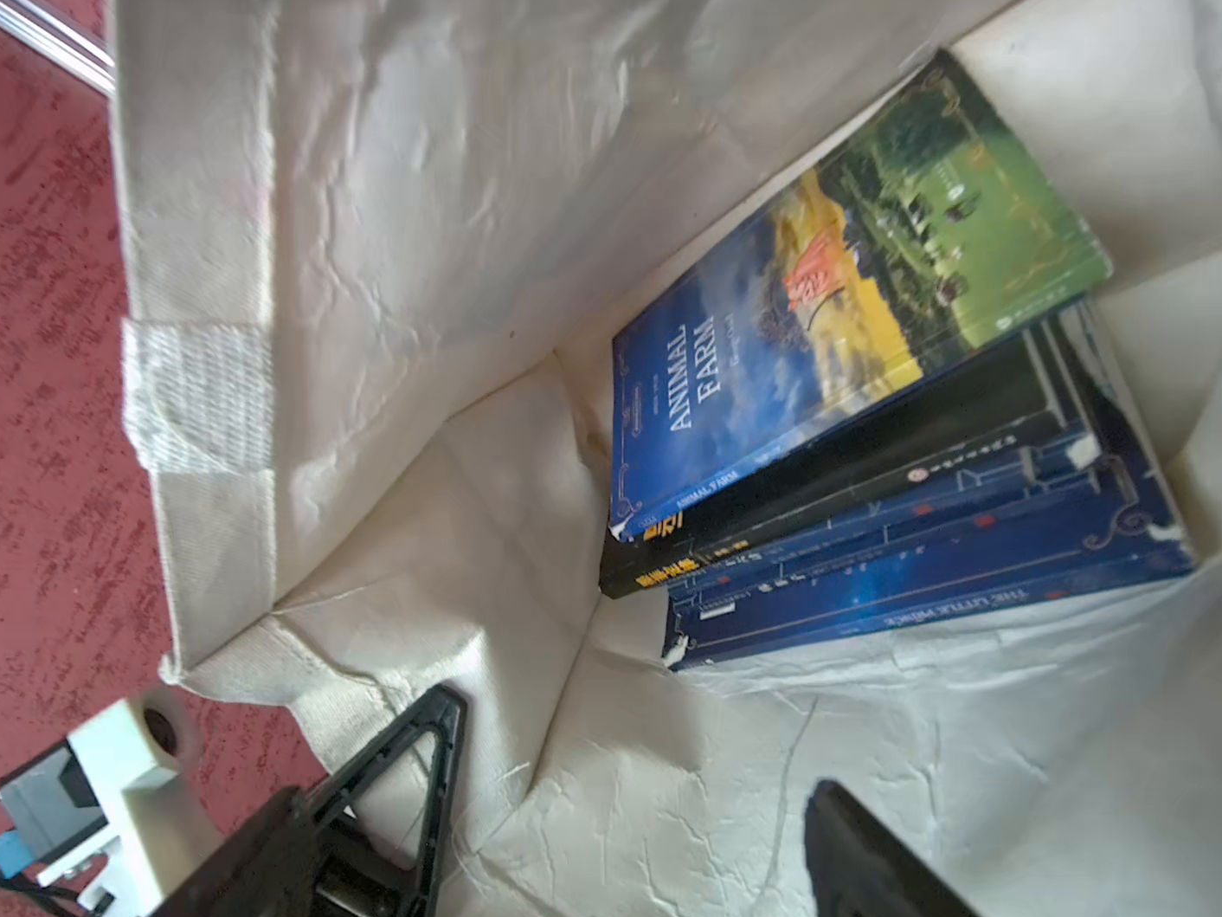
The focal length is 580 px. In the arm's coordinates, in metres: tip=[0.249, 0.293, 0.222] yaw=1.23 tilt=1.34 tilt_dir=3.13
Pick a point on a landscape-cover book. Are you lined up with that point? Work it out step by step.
Landscape-cover book: at (850, 280)
Going straight down, the gripper lands at: (957, 911)
Error right in the picture ≈ 0.053 m, ignoring height (the point only appears left of the landing spot because of the viewpoint)
Error up in the picture ≈ 0.195 m
Picture right, in the arm's axes = (cos(yaw), sin(yaw)) = (cos(1.23), sin(1.23)) = (0.334, 0.942)
Picture up, in the arm's axes = (-sin(yaw), cos(yaw)) = (-0.942, 0.334)
Move = error right × picture right + error up × picture up = 0.053 × (0.334, 0.942) + 0.195 × (-0.942, 0.334) = (-0.166, 0.115) m
Goal = tip + move = (0.249, 0.293) + (-0.166, 0.115) = (0.083, 0.408) m
Distance to move = √((-0.166)² + 0.115²) = 0.202 m
Lined up (within 0.02 m)? 0.202 ≥ 0.02, so no
